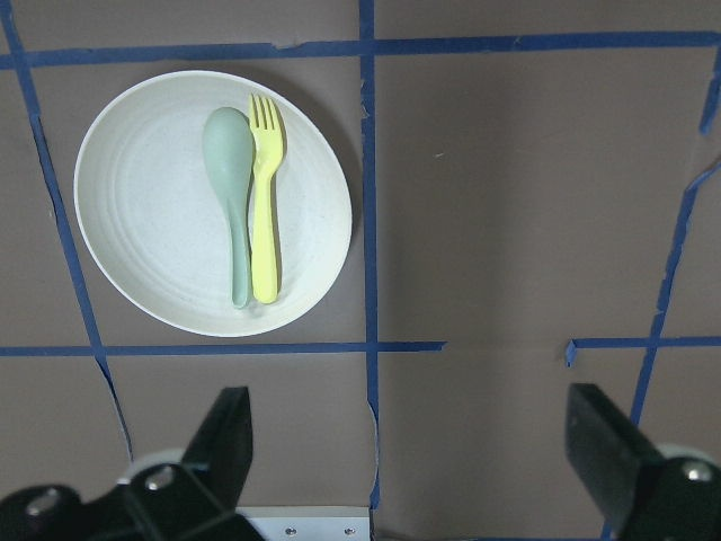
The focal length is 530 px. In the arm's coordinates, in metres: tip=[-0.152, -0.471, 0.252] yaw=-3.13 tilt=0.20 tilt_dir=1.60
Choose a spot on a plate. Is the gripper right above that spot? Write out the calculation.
Plate: at (148, 213)
Where the gripper would land: (390, 183)
Error right in the picture ≈ -0.183 m
Error up in the picture ≈ -0.017 m
Picture right, in the arm's axes = (cos(yaw), sin(yaw)) = (cos(-3.13), sin(-3.13)) = (-1.000, -0.012)
Picture up, in the arm's axes = (-sin(yaw), cos(yaw)) = (0.012, -1.000)
Move = error right × picture right + error up × picture up = -0.183 × (-1.000, -0.012) + (-0.017) × (0.012, -1.000) = (0.183, 0.019) m
Target = tip + move = (-0.152, -0.471) + (0.183, 0.019) = (0.031, -0.452) m
Distance to move = √(0.183² + 0.019²) = 0.184 m
Lined up (within 0.02 m)? 0.184 ≥ 0.02, so no
